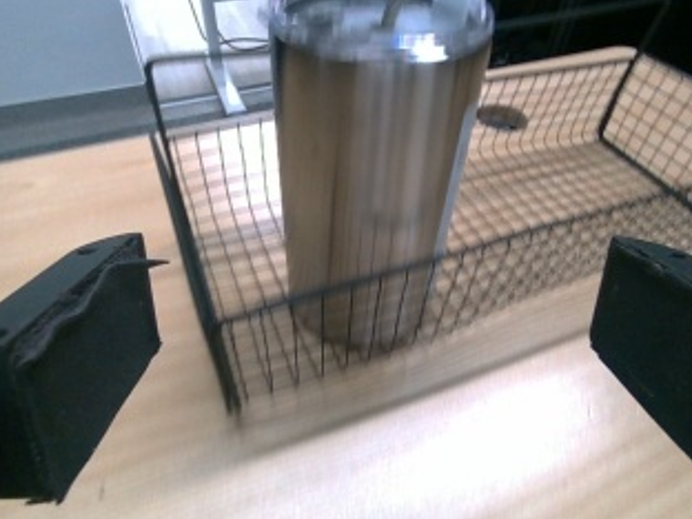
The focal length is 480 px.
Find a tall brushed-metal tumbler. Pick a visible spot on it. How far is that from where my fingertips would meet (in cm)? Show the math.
Where the fingertips would meet: at (386, 270), depth ≈ 11.2 cm
Tall brushed-metal tumbler: at (378, 56), depth ≈ 15.6 cm
Forward = object depth − fingertip depth = 15.6 − 11.2 = 4.4 cm
Right of the fingertips ≈ 0.1 cm
Down from the fingertips ≈ -6.9 cm
Distance = √(forward² + right² + down²) = √(4.4² + 0.1² + (-6.9)²) = 8.2 cm
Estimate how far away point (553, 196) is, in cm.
37.0
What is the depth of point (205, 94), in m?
1.717
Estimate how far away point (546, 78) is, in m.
0.510
